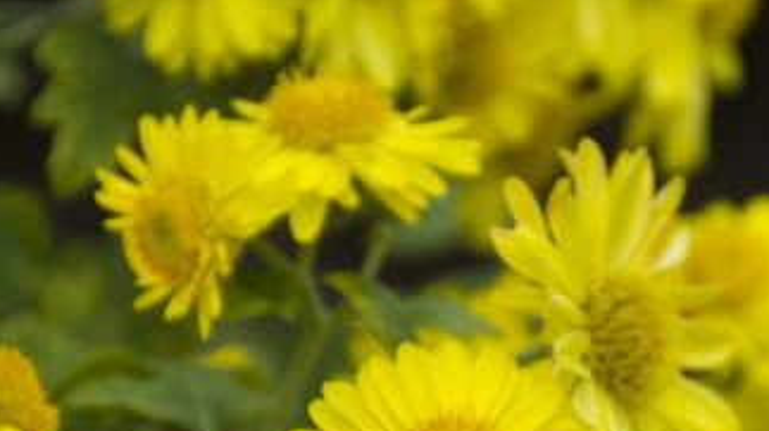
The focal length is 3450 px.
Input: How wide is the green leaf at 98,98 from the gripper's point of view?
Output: approx. 23 millimeters
